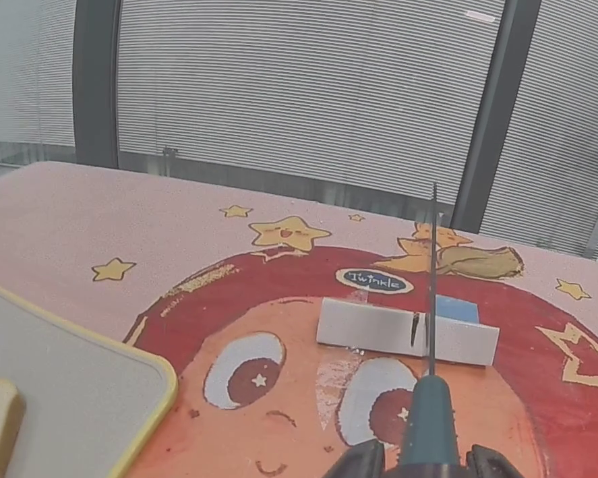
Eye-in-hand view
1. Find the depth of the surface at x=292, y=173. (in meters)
About 1.272 meters.
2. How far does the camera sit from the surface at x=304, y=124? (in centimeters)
About 119.2 centimeters.
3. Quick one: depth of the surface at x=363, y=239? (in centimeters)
About 37.8 centimeters.
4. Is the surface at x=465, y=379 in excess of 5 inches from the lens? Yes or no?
Yes.
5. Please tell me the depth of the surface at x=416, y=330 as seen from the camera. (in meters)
About 0.207 meters.
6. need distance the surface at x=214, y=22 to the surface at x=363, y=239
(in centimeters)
About 115.8 centimeters.
